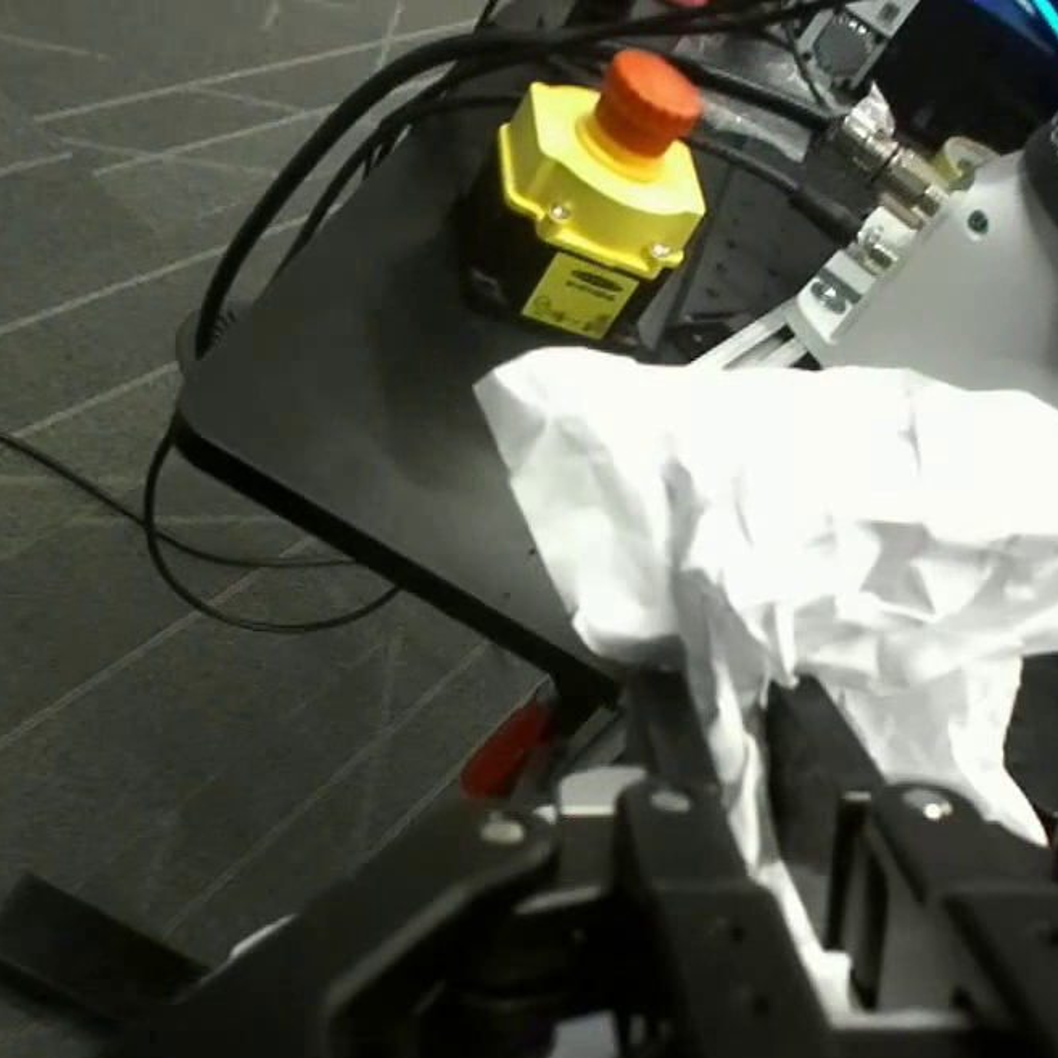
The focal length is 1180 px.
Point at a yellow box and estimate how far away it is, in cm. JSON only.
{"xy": [606, 210], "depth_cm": 45.5}
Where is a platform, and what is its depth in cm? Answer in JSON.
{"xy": [382, 453], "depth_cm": 41.6}
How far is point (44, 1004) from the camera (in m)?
0.96
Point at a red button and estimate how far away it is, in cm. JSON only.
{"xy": [646, 99], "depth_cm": 43.7}
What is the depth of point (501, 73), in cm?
57.3
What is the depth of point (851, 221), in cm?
59.4
